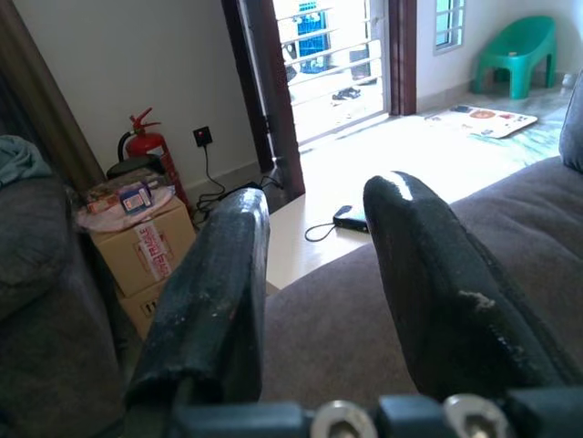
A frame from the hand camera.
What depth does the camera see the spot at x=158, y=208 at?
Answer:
Approx. 94.2cm.
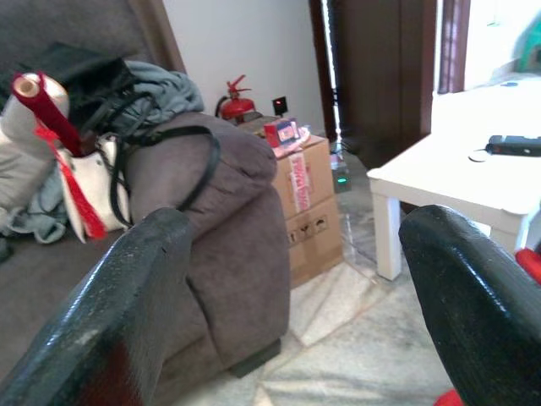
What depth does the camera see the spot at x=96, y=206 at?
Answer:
Approx. 62.5cm.
